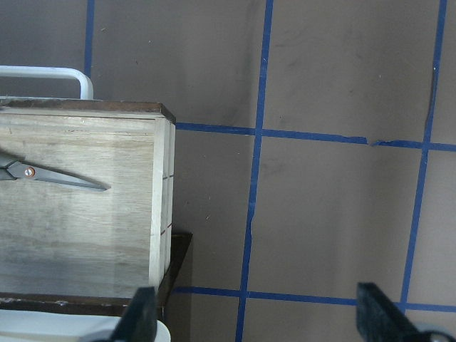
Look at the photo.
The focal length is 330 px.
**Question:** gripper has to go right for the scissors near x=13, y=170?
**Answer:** no

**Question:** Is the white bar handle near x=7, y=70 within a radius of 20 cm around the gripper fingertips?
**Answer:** no

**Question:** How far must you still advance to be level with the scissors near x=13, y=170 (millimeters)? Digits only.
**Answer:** 187

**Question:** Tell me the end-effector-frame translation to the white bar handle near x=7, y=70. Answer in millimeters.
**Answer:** 225 left, 137 up, 165 forward

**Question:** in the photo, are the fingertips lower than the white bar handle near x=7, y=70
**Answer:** yes

